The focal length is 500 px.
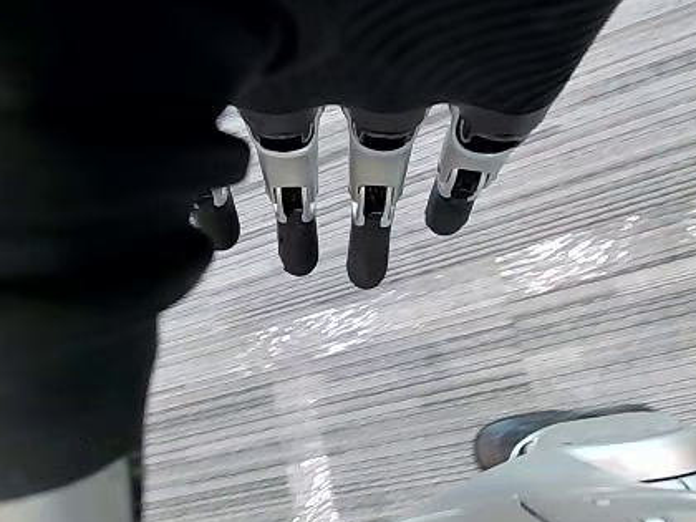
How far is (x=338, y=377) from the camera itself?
55.7 cm

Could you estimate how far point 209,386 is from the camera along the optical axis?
608 mm

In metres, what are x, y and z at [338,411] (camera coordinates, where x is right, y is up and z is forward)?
(-0.011, -0.171, 0.550)

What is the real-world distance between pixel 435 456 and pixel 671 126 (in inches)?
15.94

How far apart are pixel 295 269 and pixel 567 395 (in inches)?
15.74

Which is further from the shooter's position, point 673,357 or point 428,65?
point 673,357

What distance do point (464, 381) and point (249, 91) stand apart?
494mm

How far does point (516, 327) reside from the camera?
513mm

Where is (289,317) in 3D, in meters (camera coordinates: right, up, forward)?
(-0.071, -0.068, 0.589)

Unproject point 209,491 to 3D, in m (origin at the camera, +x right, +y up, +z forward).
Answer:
(-0.170, -0.282, 0.584)

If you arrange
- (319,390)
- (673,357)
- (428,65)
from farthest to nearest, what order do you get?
(319,390) > (673,357) > (428,65)

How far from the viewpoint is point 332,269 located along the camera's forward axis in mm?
581

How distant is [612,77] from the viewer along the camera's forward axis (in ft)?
1.753

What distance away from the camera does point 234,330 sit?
60.9 centimetres

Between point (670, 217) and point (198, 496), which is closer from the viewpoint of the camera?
point (670, 217)

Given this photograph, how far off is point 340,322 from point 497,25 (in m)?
0.514

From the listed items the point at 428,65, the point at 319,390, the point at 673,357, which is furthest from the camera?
the point at 319,390

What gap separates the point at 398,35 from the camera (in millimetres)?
63

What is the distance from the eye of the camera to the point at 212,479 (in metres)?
0.584

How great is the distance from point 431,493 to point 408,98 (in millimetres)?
507

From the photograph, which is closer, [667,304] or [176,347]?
[667,304]

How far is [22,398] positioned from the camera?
0.046m

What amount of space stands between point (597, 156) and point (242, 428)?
492 millimetres
